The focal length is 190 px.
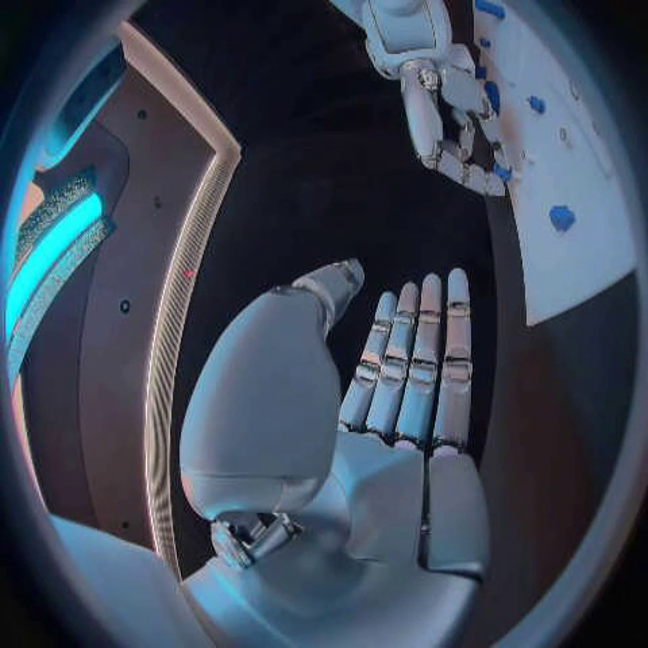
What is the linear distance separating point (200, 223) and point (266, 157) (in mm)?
680

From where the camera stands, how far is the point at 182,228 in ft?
3.649

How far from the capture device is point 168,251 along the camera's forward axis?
103.1 cm

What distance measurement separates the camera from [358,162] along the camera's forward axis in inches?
30.96

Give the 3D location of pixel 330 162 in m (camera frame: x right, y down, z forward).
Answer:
(0.021, -0.716, 0.867)

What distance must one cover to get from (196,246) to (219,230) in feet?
0.743

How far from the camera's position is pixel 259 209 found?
1035mm

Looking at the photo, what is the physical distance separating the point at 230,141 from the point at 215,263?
1.099 meters

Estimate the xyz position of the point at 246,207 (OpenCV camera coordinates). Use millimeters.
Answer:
(-554, -653, 1109)

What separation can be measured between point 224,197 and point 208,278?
0.637 m

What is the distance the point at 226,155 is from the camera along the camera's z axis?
4.225 ft

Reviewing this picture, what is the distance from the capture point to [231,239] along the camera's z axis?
3.617 ft

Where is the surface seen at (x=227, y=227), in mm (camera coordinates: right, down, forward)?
(-723, -570, 1162)

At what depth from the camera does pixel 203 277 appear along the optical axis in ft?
3.854

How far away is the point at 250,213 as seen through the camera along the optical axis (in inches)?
42.05

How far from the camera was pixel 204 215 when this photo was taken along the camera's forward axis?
1.220 m

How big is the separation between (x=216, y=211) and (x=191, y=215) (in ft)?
0.743

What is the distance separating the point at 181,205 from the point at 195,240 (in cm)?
26.5
